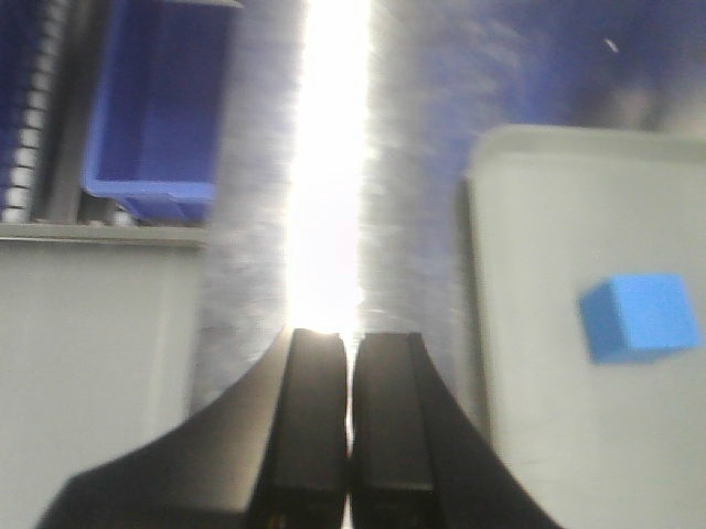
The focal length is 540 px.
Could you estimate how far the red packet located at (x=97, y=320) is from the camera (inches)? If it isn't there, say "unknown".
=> unknown
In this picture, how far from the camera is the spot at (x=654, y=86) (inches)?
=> 14.5in.
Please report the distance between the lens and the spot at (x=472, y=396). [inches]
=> 10.6in from the camera.
